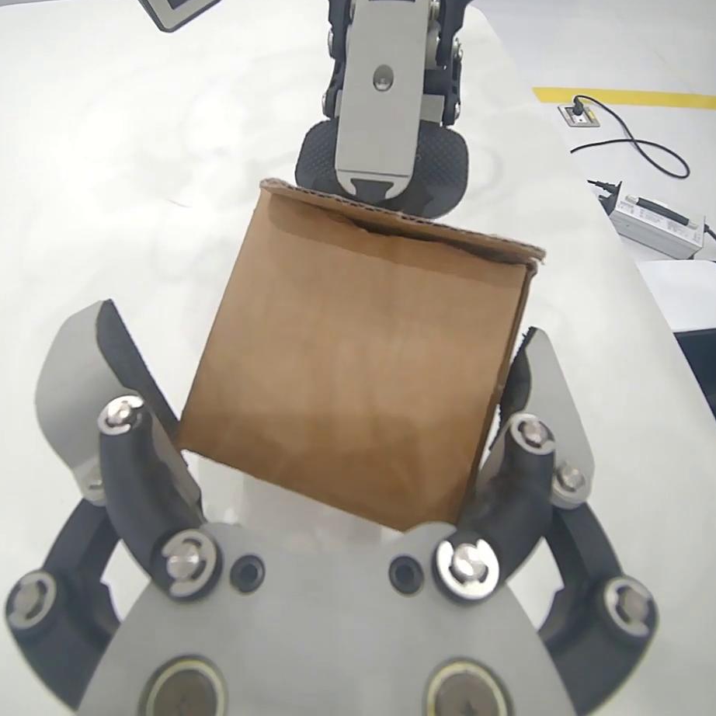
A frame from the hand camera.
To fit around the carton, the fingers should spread 8 centimeters.
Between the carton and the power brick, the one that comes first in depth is the carton.
